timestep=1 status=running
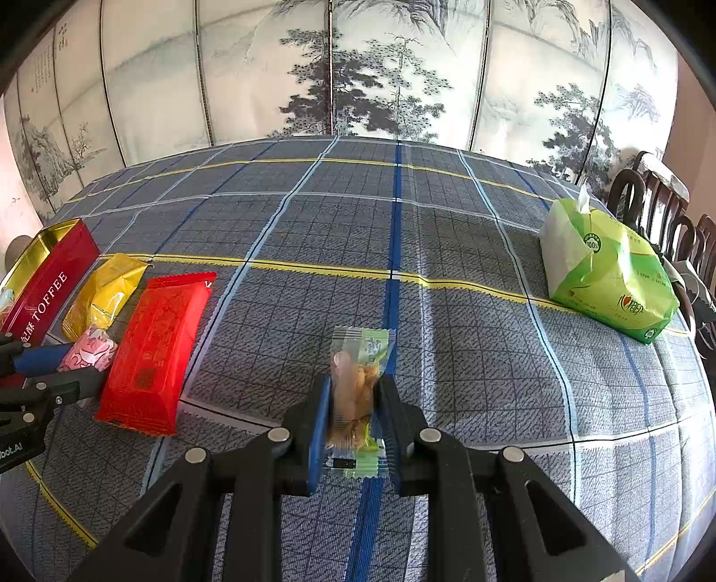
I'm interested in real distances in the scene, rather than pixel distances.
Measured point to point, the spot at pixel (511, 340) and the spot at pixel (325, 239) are 149 millimetres apart.
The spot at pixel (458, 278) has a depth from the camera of 180 millimetres.
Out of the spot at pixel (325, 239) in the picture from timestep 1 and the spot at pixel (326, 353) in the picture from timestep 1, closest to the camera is the spot at pixel (326, 353) in the picture from timestep 1.
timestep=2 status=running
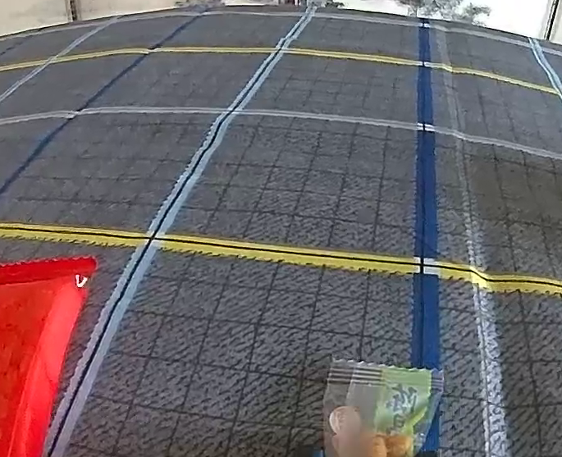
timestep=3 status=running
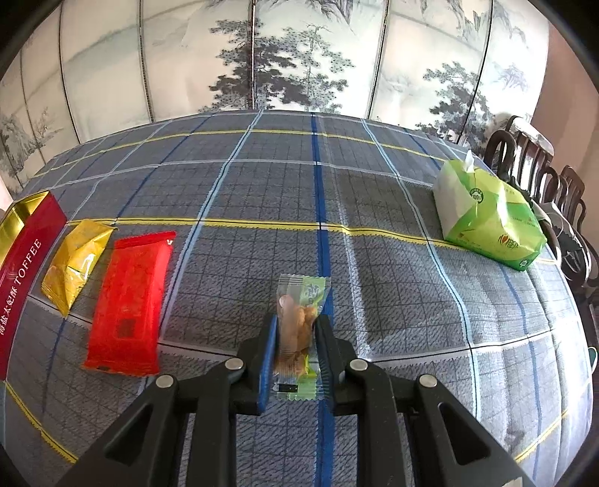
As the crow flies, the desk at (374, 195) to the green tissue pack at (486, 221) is 120 millimetres.
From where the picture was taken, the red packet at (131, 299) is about 121 millimetres away.
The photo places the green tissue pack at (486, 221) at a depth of 155 millimetres.
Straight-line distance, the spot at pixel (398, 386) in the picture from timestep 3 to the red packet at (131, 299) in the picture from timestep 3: 154 millimetres.
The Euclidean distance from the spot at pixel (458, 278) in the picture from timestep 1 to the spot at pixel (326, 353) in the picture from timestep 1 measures 105 millimetres.
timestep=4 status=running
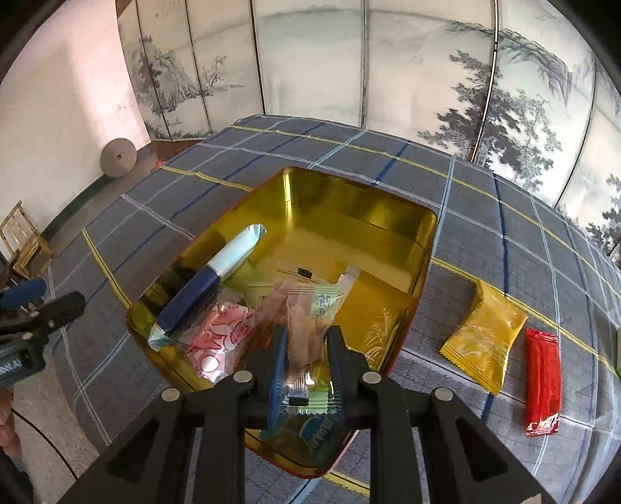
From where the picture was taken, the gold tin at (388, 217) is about 236 millimetres away.
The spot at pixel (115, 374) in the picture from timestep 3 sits 99 millimetres from the camera.
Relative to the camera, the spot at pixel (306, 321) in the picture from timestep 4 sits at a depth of 120 millimetres.
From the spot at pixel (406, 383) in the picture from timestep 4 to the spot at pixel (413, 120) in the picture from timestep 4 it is 961 millimetres.
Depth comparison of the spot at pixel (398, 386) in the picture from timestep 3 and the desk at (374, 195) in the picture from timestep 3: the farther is the desk at (374, 195) in the picture from timestep 3.
